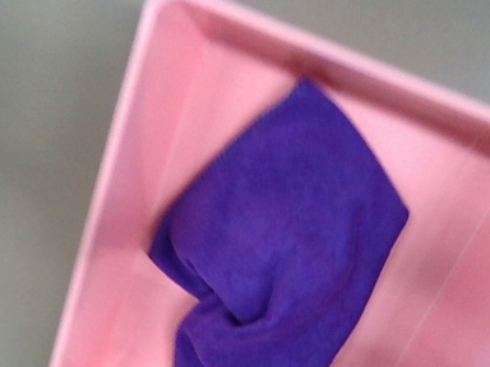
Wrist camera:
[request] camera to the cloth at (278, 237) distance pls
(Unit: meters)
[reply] Depth: 0.339 meters.
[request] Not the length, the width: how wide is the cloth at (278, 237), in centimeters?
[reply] Around 22.0 centimeters, I'd say.
